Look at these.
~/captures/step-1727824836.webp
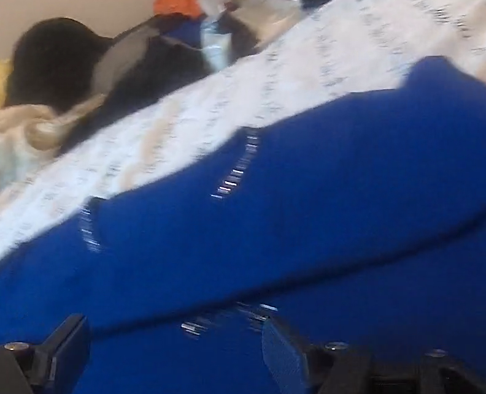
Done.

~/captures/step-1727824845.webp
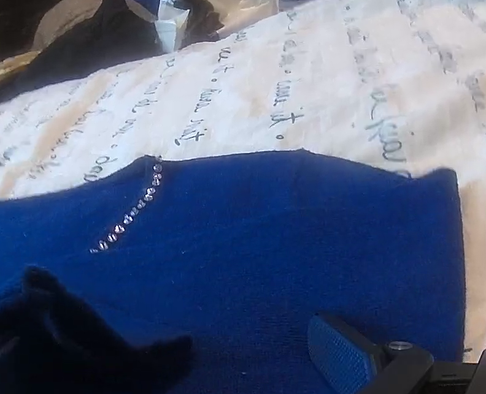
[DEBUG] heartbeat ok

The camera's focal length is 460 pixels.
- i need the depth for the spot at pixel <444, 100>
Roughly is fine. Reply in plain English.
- In camera coordinates, the spot at pixel <444, 100> has a depth of 0.27 m.
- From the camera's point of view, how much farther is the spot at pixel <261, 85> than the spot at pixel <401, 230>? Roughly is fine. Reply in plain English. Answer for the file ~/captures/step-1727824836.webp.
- Subtracting the depth of the spot at pixel <401, 230> from that of the spot at pixel <261, 85> gives 0.30 m.
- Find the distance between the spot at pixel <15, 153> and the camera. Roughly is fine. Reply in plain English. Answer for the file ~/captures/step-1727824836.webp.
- The range from the camera to the spot at pixel <15, 153> is 0.77 m.
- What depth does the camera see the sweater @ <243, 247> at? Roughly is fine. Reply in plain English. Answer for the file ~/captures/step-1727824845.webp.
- The depth at the sweater @ <243, 247> is 0.17 m.
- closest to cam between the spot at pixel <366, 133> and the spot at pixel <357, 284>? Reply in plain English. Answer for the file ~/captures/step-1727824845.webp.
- Comparing the spot at pixel <366, 133> and the spot at pixel <357, 284>, the smaller distance from the camera belongs to the spot at pixel <357, 284>.
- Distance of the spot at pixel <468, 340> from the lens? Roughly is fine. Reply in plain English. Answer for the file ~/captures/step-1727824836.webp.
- In camera coordinates, the spot at pixel <468, 340> has a depth of 0.15 m.
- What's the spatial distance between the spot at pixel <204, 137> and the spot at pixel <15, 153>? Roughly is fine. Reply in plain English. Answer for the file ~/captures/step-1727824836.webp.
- The vector from the spot at pixel <204, 137> to the spot at pixel <15, 153> has a length of 0.49 m.
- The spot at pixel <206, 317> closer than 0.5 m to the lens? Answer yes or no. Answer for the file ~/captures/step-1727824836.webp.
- Yes.
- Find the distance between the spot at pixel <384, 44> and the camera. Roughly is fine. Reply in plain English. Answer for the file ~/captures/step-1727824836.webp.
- The spot at pixel <384, 44> has a depth from the camera of 0.43 m.
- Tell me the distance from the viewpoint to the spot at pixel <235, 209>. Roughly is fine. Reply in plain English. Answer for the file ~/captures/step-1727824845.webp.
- The spot at pixel <235, 209> has a depth from the camera of 0.23 m.
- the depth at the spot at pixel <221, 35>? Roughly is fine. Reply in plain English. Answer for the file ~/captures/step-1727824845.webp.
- The spot at pixel <221, 35> appears at a camera distance of 0.63 m.
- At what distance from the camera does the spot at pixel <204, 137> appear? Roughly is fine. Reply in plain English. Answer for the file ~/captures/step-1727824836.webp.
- The camera sees the spot at pixel <204, 137> at a depth of 0.47 m.
